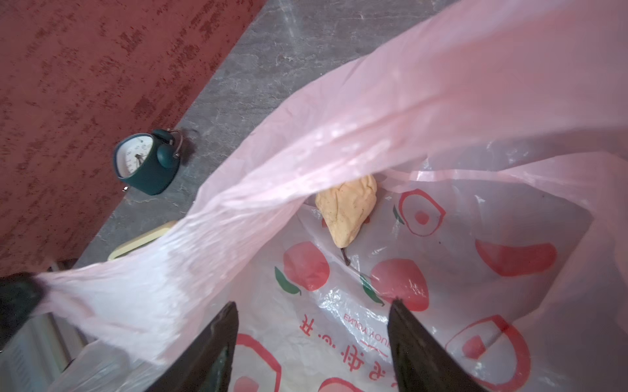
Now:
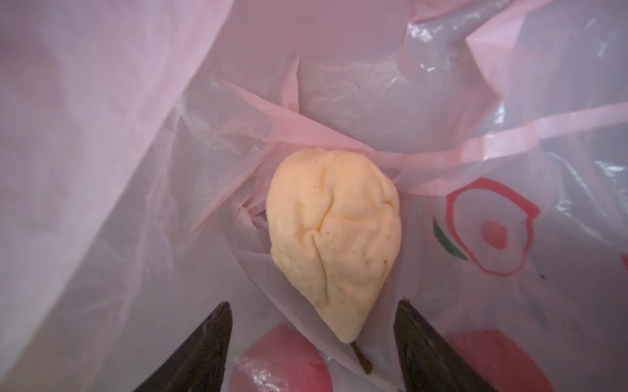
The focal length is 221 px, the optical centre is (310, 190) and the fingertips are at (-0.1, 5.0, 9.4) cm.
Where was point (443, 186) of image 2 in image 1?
[399, 188]
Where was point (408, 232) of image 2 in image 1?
[379, 205]
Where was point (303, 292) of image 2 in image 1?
[323, 216]
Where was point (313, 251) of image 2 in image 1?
[335, 196]
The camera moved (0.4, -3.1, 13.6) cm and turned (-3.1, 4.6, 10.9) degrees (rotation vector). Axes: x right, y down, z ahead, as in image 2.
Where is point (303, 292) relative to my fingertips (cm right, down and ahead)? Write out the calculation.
In image 1: (323, 216)
Lens distortion: small
Without the rotation = (323, 216) rotated by (3.1, -4.6, -10.9) degrees = (309, 203)
Disparity in y = 203 - 292 = -89 px
Pixels from centre = 203 - 190 = 13 px
Depth = (focal length * move down - pixels from centre * move ahead) / disparity = (221 * (-3.1) - 13 * 13.6) / (-89) = (-685.1 - 176.8) / (-89) = -861.9 / (-89) = 9.7 cm
Right of the camera ≈ -0.3 cm
Down from the camera ≈ 4.2 cm
From the fingertips = (right, down, depth) - fingertips = (-0.3, 4.2, 9.7) - (-0.1, 5.0, 9.4) = (-0.2, -0.8, 0.3) cm
Would closing now pinch that exact spot? maybe
